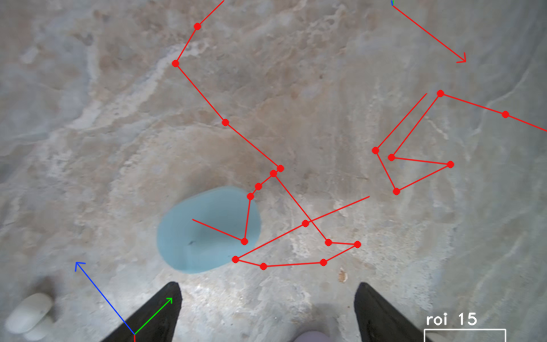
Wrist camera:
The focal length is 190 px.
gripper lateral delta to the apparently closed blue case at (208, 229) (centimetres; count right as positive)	-2.9
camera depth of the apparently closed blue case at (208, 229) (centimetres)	10.6
